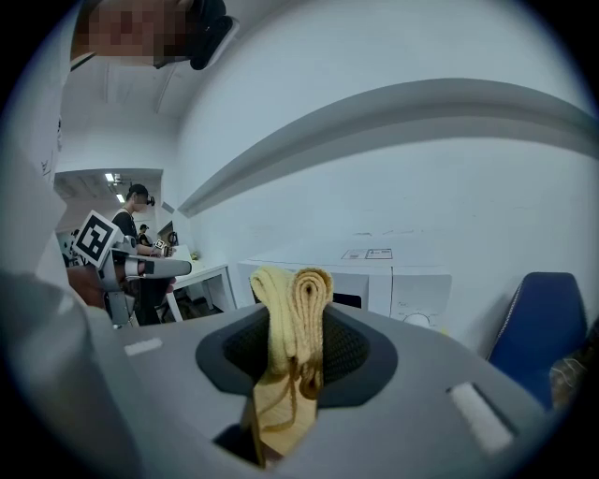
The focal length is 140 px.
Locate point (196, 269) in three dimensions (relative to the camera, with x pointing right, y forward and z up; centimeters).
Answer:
(-91.9, 107.8, -31.3)

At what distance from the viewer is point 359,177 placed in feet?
1.77

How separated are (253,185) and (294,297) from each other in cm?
94.0

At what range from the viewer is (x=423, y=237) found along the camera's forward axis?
0.44m

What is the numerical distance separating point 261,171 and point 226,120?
1.491 ft

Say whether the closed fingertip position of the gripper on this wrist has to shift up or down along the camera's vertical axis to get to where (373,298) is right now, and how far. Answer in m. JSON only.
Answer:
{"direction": "down", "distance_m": 0.035}

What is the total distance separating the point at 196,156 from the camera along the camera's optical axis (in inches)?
41.88

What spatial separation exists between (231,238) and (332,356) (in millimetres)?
1215

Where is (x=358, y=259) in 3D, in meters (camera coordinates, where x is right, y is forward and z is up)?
(0.109, 0.246, -0.046)

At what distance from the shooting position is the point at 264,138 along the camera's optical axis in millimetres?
586

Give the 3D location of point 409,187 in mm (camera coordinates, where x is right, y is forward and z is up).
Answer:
(415, 441, 179)

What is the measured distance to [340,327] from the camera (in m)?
0.07

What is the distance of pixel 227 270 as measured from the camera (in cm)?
124.8

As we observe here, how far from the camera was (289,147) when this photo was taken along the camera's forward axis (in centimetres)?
68.9

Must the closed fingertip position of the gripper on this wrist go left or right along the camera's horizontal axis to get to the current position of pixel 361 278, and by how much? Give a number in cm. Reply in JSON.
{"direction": "right", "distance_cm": 9.5}

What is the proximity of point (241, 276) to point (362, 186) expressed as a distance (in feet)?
1.80

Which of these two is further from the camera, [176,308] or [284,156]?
[176,308]

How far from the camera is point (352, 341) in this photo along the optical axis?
61 millimetres

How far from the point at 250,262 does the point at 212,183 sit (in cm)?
105.7

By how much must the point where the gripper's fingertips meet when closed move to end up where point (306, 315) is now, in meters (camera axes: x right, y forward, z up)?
(0.012, -0.020, -0.001)

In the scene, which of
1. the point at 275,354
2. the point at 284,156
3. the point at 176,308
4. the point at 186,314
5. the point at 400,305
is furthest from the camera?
the point at 186,314

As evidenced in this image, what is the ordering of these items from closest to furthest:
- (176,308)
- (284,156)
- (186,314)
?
1. (284,156)
2. (176,308)
3. (186,314)

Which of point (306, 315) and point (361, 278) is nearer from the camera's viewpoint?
point (306, 315)

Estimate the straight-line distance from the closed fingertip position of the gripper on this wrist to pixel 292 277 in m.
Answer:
0.03

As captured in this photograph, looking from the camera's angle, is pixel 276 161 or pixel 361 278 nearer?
pixel 361 278

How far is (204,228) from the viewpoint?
1461 millimetres

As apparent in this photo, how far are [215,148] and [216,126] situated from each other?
0.19 m
